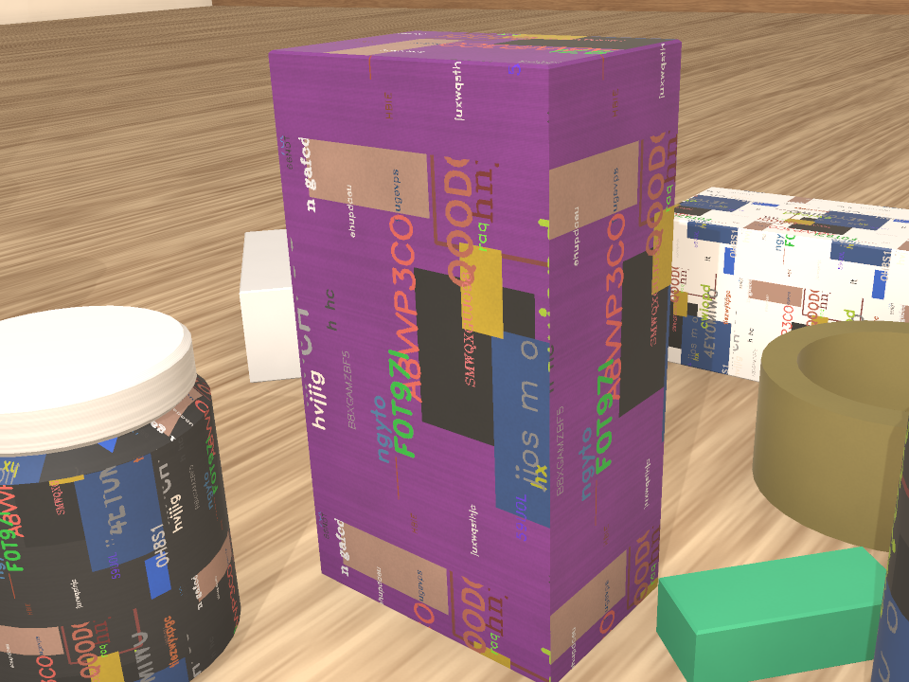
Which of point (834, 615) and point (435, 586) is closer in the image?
point (834, 615)

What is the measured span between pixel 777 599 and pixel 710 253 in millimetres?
219

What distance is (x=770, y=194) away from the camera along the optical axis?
0.519m

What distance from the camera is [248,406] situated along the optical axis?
0.479 meters

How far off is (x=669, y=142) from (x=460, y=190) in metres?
0.064

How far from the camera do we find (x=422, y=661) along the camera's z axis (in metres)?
0.305

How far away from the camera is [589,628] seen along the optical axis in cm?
30.1

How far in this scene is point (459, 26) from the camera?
250.3cm

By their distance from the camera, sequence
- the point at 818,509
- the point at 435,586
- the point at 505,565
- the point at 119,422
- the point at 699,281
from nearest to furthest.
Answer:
1. the point at 119,422
2. the point at 505,565
3. the point at 435,586
4. the point at 818,509
5. the point at 699,281

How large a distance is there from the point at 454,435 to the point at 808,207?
0.938 feet

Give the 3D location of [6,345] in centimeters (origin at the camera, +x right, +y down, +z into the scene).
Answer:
(-12.7, 0.1, 28.5)

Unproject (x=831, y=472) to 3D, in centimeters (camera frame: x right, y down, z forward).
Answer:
(13.1, 4.6, 35.0)

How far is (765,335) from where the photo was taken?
0.472 m

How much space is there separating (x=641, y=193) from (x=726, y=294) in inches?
8.74

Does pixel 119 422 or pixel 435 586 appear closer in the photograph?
pixel 119 422

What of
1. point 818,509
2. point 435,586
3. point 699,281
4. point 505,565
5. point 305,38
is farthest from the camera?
point 305,38

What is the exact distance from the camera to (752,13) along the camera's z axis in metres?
2.544

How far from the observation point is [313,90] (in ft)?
0.907

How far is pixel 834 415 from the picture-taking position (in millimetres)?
343

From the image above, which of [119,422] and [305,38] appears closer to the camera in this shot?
[119,422]

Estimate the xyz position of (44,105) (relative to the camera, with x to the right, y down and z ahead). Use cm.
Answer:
(-59.7, -34.3, 146.9)

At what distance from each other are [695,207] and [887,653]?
309 millimetres

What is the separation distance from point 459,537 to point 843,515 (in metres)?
0.146
